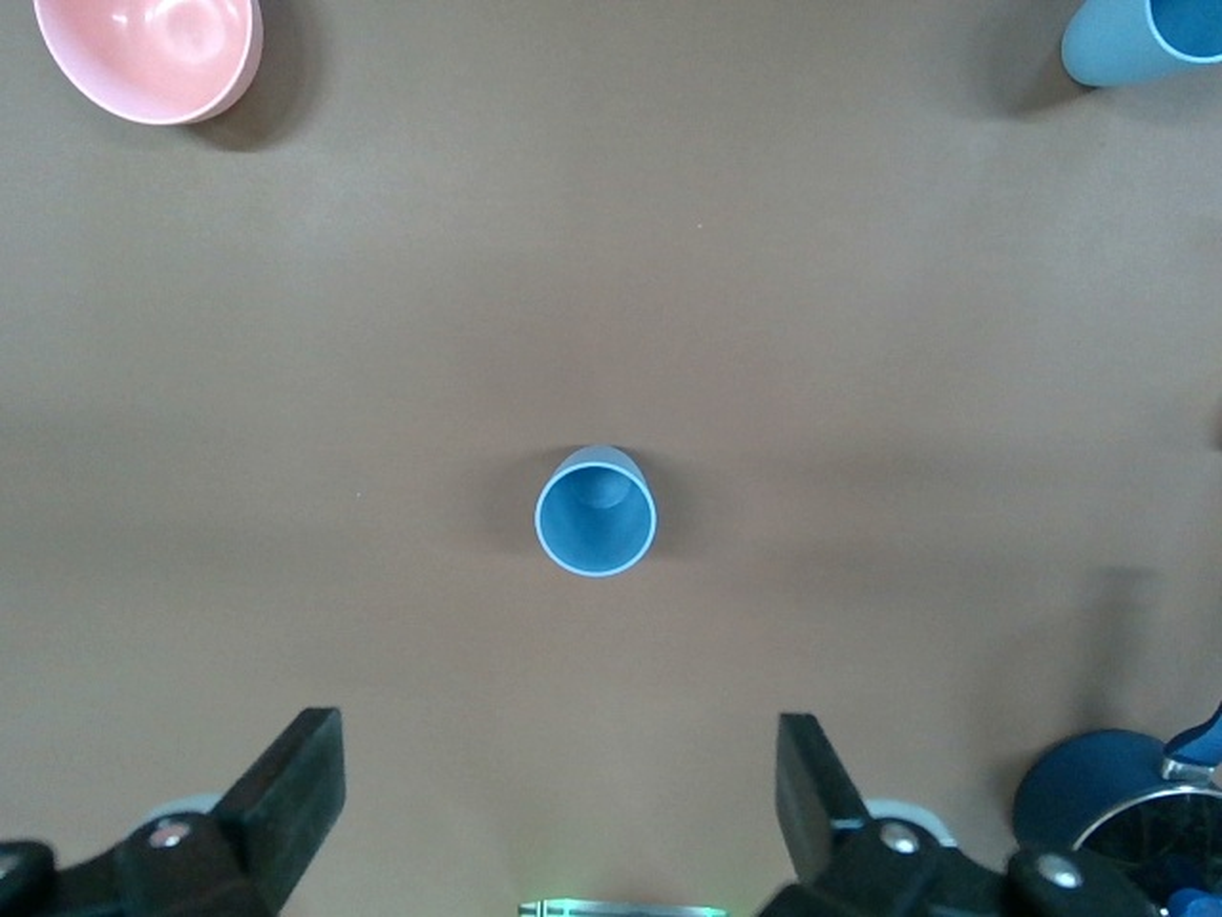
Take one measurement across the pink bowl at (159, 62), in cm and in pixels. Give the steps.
True size ≈ 12.5 cm
Edges: (58, 62), (258, 62)
Size in the image = 258 - 58 = 200 px
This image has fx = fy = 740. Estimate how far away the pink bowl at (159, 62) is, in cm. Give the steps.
Depth = focal length * true size / size in the image = 740 * 12.5 / 200 = 46.2 cm
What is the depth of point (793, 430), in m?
0.572
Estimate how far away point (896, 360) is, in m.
0.557
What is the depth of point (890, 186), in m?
0.526
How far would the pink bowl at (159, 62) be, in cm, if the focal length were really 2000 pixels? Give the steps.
Depth = focal length * true size / size in the image = 2000 * 12.5 / 200 = 125.0 cm
